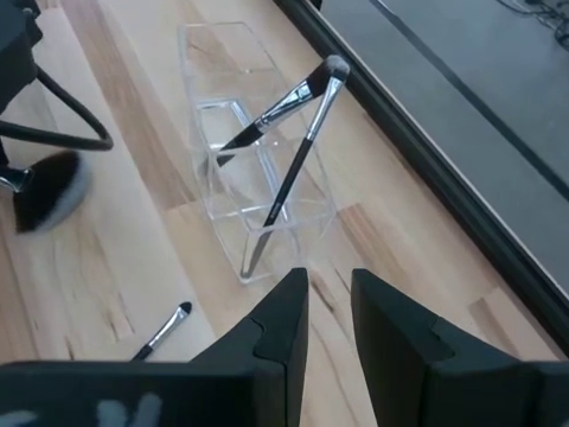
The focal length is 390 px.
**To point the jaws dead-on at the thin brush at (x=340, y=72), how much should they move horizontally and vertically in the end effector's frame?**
0.018 metres right and 0.056 metres up.

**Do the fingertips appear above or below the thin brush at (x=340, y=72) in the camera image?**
Below.

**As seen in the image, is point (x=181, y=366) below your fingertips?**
Yes.

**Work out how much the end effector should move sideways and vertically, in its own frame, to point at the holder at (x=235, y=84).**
0.066 metres left and 0.045 metres up.

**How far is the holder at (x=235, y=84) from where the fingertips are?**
0.309 metres.

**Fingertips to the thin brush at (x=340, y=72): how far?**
0.161 metres.

